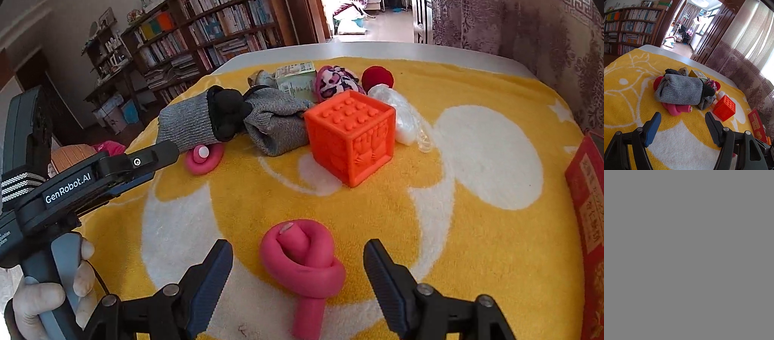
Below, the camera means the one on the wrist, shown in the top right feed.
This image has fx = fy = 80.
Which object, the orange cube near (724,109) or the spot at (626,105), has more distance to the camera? The orange cube near (724,109)
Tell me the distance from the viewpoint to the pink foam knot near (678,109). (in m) 0.155 meters
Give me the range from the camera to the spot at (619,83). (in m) 0.145 meters
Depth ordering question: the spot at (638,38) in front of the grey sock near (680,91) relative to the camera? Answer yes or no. No
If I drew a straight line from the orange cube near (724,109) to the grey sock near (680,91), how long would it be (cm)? 14.8 centimeters
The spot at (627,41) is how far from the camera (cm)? 103.3 centimeters
